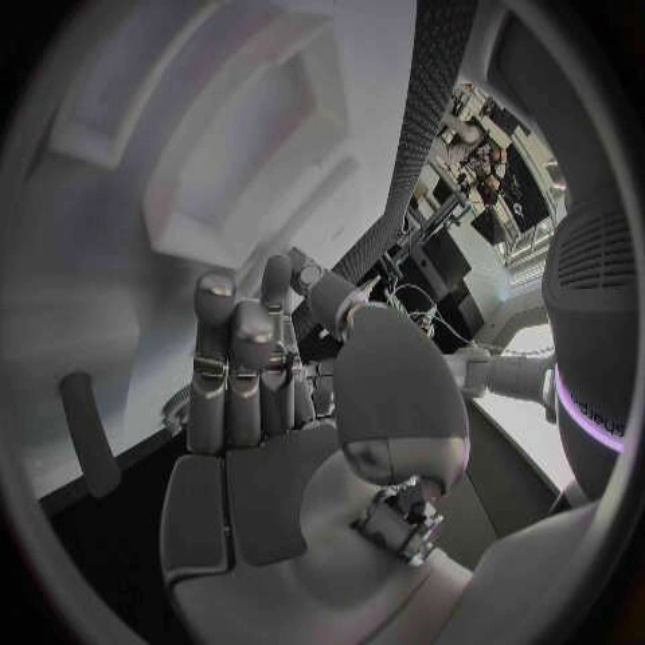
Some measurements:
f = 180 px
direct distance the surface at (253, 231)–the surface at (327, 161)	5 centimeters
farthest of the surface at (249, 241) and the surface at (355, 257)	the surface at (355, 257)
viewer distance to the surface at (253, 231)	9 centimeters
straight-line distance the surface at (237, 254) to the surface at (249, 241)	1 centimeter
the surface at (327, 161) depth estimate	9 centimeters
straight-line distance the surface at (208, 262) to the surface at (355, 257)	30 centimeters
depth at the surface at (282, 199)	9 centimeters
